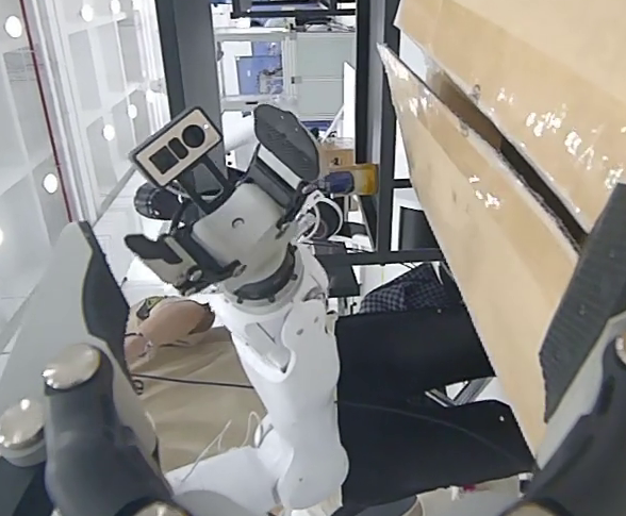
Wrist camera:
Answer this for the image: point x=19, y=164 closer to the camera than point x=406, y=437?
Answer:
No.
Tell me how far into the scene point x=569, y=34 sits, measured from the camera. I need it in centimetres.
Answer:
12.9 cm.
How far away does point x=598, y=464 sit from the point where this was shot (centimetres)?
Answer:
6.7 cm.
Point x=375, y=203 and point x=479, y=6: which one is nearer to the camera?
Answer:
Point x=479, y=6.
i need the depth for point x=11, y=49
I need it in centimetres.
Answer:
479.2 cm.
